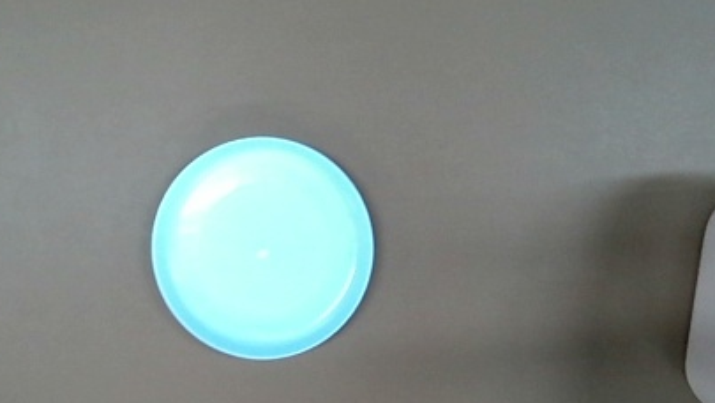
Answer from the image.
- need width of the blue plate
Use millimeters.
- Edge to edge, the blue plate spans 190 mm.
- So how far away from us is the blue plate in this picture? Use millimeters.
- The distance between the lens and the blue plate is 583 mm.
